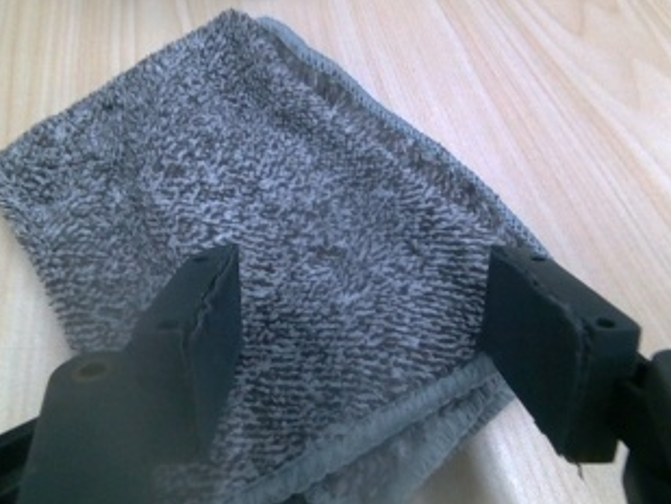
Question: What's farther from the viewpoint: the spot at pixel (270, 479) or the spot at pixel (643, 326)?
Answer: The spot at pixel (643, 326).

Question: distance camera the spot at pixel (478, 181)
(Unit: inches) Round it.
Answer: 5 inches.

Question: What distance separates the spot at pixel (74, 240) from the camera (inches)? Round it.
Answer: 5 inches.

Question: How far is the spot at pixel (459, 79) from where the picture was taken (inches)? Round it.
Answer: 7 inches.

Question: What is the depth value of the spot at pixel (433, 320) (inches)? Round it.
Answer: 4 inches.

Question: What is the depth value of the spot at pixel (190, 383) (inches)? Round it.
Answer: 3 inches.

